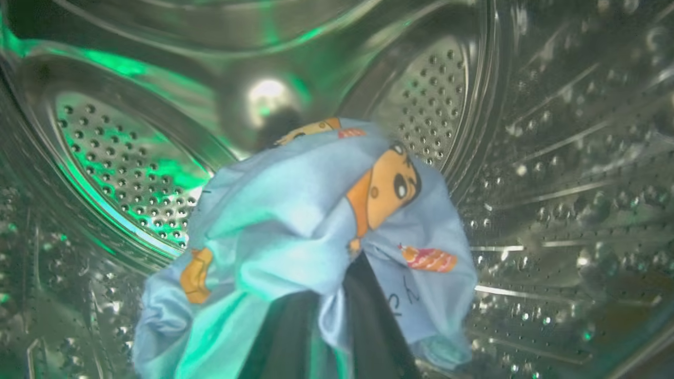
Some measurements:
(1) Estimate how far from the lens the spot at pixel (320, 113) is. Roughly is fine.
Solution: About 28cm.
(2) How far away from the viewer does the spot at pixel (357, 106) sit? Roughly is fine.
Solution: About 28cm.
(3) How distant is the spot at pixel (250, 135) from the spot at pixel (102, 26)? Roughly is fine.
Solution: About 15cm.
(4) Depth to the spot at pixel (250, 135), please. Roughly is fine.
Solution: About 28cm.
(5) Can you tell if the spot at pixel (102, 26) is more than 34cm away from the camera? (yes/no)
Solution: No.
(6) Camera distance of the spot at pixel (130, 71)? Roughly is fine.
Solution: About 24cm.
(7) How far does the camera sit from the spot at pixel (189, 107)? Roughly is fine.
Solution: About 26cm.
